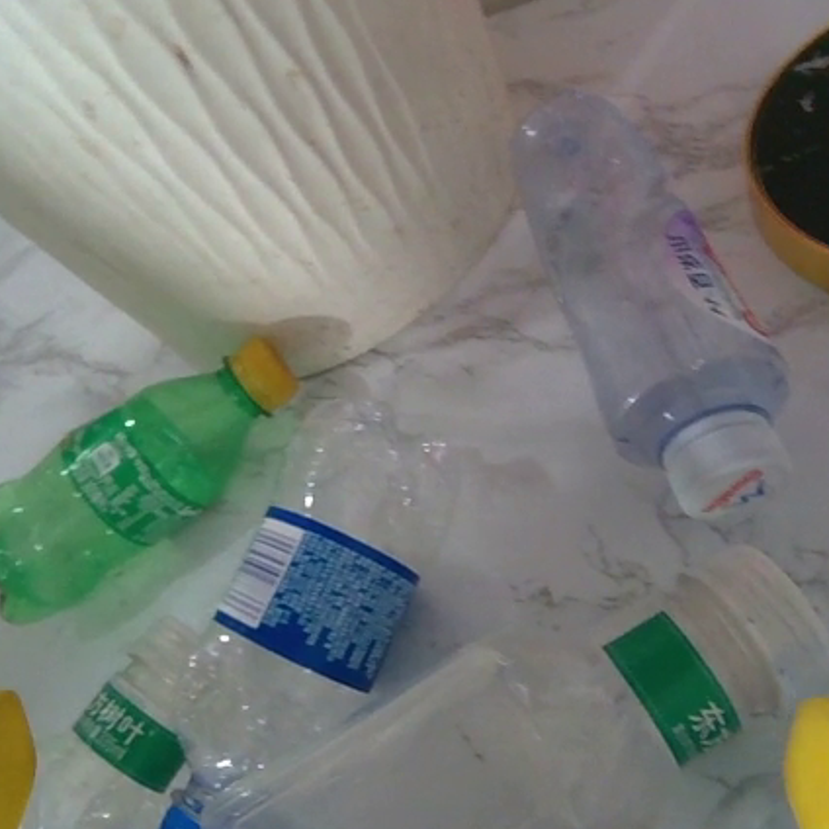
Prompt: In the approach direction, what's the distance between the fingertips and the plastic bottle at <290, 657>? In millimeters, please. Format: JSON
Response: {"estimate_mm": 110}

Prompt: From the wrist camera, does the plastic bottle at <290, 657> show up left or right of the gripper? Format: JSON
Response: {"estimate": "left"}

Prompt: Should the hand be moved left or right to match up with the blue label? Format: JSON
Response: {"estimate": "left"}

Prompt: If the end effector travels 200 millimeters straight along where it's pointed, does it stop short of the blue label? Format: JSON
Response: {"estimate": false}

